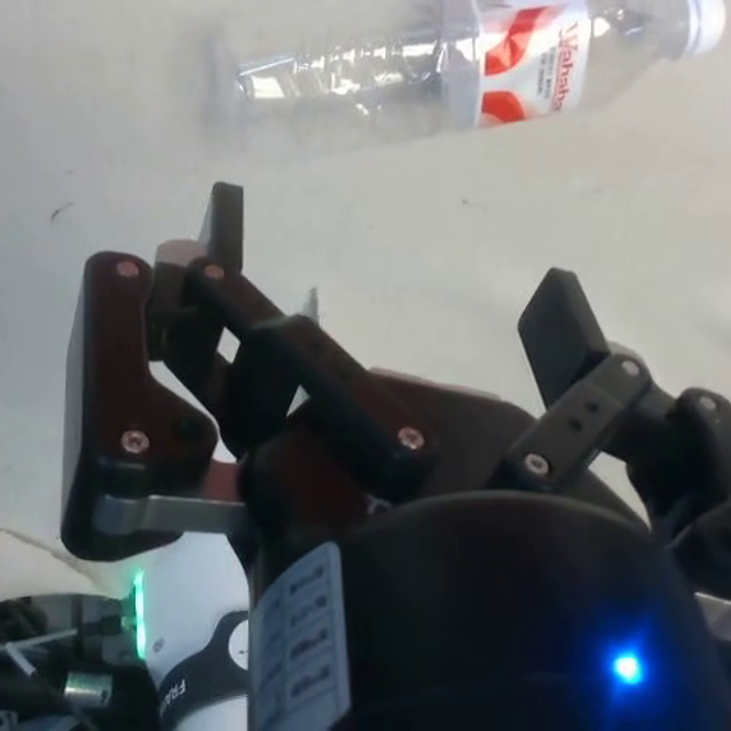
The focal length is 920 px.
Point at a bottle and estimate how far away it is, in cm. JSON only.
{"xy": [314, 76], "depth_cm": 40.5}
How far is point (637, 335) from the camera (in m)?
0.619
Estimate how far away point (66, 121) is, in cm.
46.2
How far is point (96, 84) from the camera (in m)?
0.451
